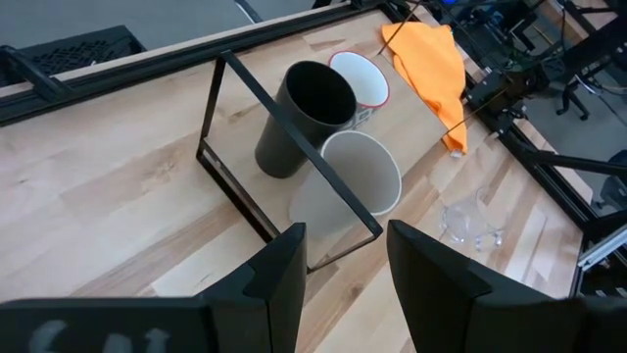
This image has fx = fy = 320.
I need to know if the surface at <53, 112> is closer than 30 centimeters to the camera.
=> nope
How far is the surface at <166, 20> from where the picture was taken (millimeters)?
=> 1547 millimeters
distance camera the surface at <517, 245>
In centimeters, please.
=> 61.3 centimeters
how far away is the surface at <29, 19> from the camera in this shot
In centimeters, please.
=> 125.5 centimeters
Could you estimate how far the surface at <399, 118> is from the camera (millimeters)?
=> 544 millimeters
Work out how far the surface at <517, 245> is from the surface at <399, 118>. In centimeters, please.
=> 34.9 centimeters
